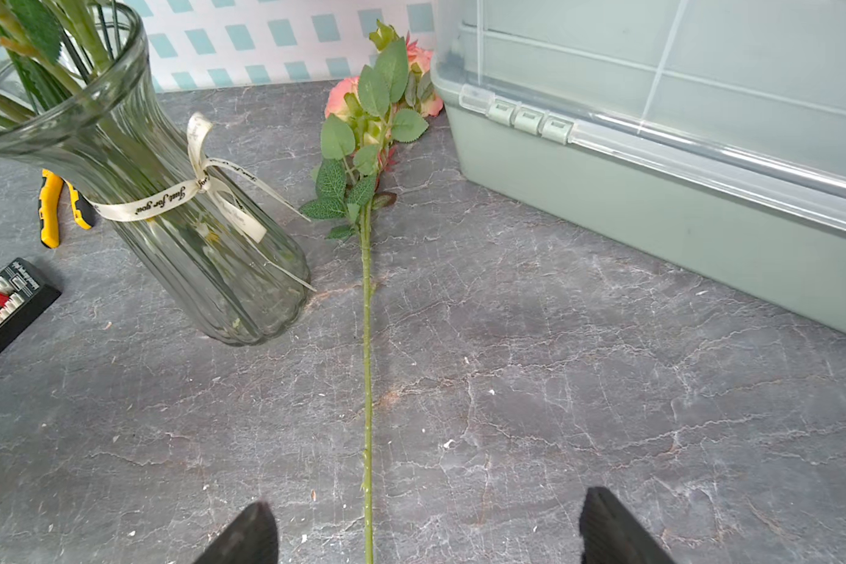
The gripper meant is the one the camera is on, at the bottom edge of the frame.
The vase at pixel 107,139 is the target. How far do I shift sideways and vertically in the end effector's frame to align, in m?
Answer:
To center the vase at pixel 107,139 on the tool axis, the gripper moves 0.156 m to the left and 0.064 m up.
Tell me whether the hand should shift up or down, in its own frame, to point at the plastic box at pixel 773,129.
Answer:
For pointing at the plastic box at pixel 773,129, the required vertical shift in the end effector's frame is up.
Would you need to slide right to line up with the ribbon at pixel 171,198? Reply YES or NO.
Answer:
NO.
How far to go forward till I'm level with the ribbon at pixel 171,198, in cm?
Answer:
Along where the gripper points, the separation between its tips and the ribbon at pixel 171,198 is 17.4 cm.
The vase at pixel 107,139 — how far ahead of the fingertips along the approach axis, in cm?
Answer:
The gripper's remaining advance to be level with the vase at pixel 107,139 is 14.9 cm.
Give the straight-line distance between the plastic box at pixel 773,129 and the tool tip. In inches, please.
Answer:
The distance separating the plastic box at pixel 773,129 from the fingertips is 10.1 in.
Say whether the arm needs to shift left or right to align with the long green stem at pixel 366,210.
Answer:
In this image, the long green stem at pixel 366,210 sits on the gripper's left.
